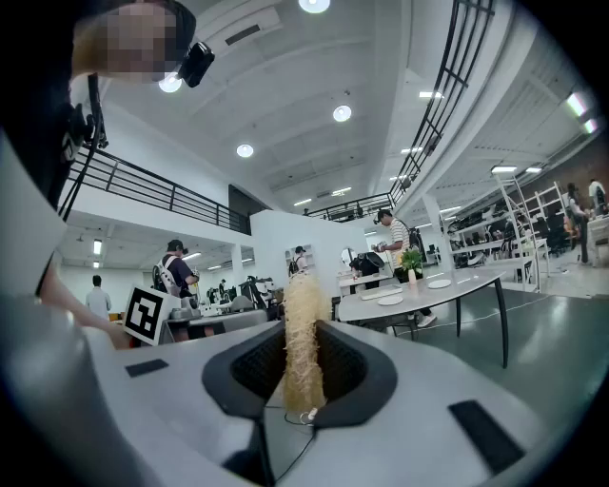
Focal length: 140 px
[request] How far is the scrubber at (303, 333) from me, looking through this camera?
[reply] I'd say 0.09 meters.
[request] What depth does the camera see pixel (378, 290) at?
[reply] Somewhere near 1.09 meters.
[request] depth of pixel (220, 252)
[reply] Close to 4.56 meters.
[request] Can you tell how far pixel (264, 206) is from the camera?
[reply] I'd estimate 6.71 meters.
